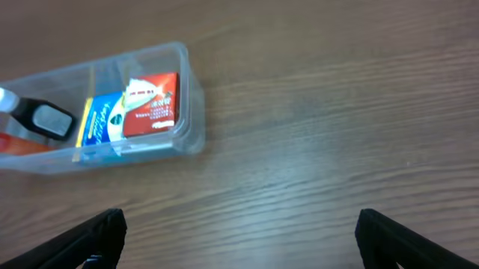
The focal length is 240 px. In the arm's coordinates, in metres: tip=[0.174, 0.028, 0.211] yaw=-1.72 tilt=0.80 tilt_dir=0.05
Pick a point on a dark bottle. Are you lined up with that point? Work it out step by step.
Dark bottle: at (46, 119)
Where the gripper would land if lowered straight down: (274, 222)
Offset right in the picture ≈ -0.346 m
Offset up in the picture ≈ 0.151 m
Picture right, in the arm's axes = (cos(yaw), sin(yaw)) = (cos(-1.72), sin(-1.72)) = (-0.149, -0.989)
Picture up, in the arm's axes = (-sin(yaw), cos(yaw)) = (0.989, -0.149)
Move = offset right · picture right + offset up · picture up = -0.346 · (-0.149, -0.989) + 0.151 · (0.989, -0.149) = (0.201, 0.320) m
Goal = tip + move = (0.174, 0.028) + (0.201, 0.320) = (0.375, 0.348) m
Distance to move = √(0.201² + 0.320²) = 0.378 m
Lined up (within 0.02 m)? 0.378 ≥ 0.02, so no
